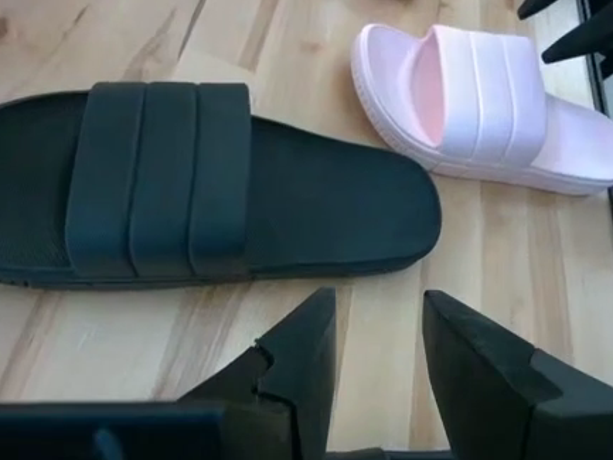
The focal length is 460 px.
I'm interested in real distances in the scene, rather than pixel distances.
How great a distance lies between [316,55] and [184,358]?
219 mm

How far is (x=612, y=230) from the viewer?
373mm

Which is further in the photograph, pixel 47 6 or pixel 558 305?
pixel 558 305

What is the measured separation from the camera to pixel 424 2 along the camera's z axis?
0.392 m

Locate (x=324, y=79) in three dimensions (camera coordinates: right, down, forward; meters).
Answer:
(0.013, -0.103, 0.315)

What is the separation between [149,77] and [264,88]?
6.8 centimetres

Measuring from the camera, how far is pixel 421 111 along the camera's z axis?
30.5cm

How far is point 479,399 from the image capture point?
7.2 cm

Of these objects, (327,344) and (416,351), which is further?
(416,351)

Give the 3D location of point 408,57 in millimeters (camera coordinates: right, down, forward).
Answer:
(73, -123, 320)

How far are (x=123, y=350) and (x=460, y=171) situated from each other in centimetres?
23.5

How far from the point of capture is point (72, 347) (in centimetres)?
20.4

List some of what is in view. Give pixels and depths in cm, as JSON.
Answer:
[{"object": "black slide", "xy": [167, 181], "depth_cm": 18.5}]

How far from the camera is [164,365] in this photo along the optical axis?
21.4cm

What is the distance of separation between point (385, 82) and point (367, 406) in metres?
0.202

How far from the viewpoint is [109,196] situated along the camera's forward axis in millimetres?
180

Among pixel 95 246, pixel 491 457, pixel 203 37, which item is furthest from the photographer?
pixel 203 37

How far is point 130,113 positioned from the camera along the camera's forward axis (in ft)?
0.638
